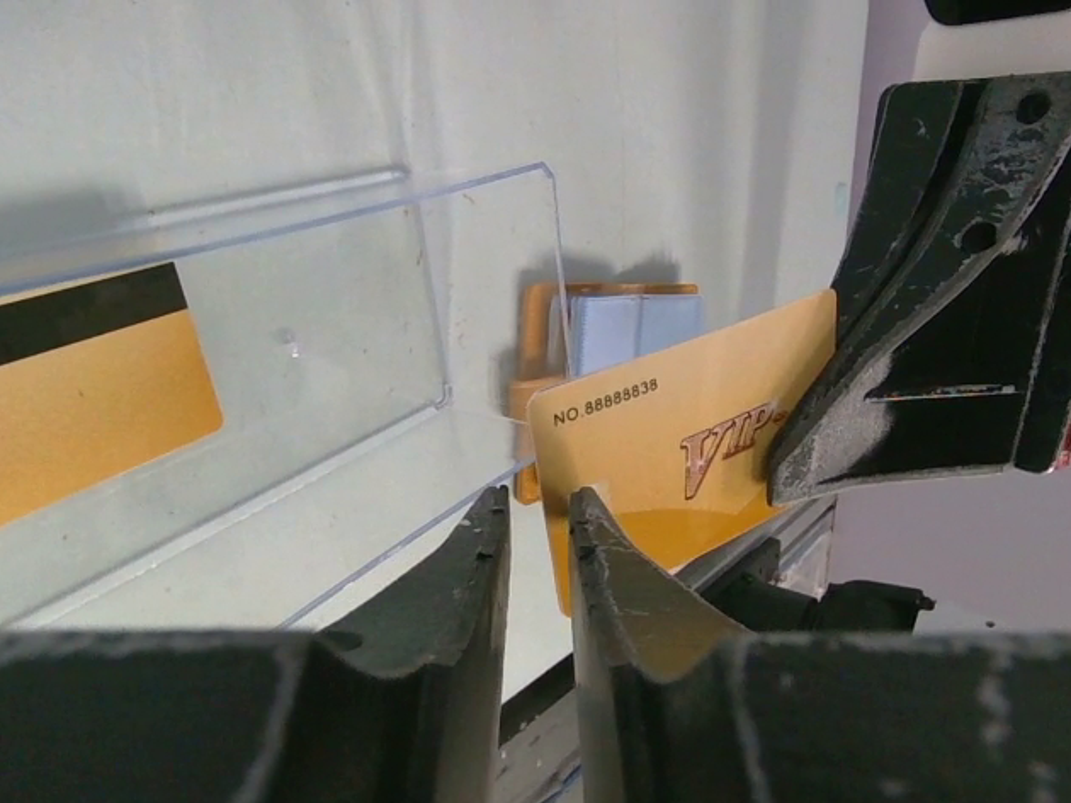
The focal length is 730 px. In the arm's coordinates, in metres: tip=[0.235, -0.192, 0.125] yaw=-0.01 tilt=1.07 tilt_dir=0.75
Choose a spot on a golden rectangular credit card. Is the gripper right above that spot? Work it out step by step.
Golden rectangular credit card: pixel (653, 432)
Going straight down, the gripper lands at: (219, 421)
Error right in the image ≈ 0.026 m
Error up in the image ≈ 0.011 m
Image right, in the arm's axes = (cos(yaw), sin(yaw)) = (cos(-0.01), sin(-0.01)) = (1.000, -0.010)
Image up, in the arm's axes = (-sin(yaw), cos(yaw)) = (0.010, 1.000)
Move = error right · image right + error up · image up = 0.026 · (1.000, -0.010) + 0.011 · (0.010, 1.000) = (0.026, 0.011) m
Goal = tip + move = (0.235, -0.192) + (0.026, 0.011) = (0.261, -0.181) m
Distance to move = √(0.026² + 0.011²) = 0.028 m
Lined up (within 0.02 m)? 0.028 ≥ 0.02, so no
